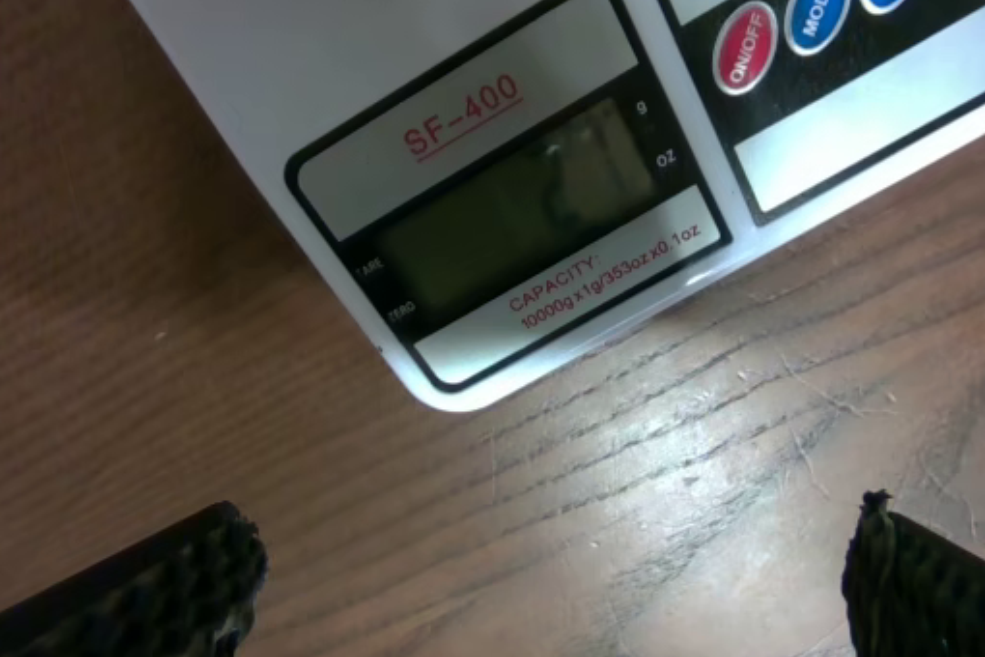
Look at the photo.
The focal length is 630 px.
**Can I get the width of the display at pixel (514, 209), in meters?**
about 0.021 meters

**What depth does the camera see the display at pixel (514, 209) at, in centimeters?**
about 11.9 centimeters

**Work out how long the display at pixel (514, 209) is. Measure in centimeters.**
about 5.2 centimeters

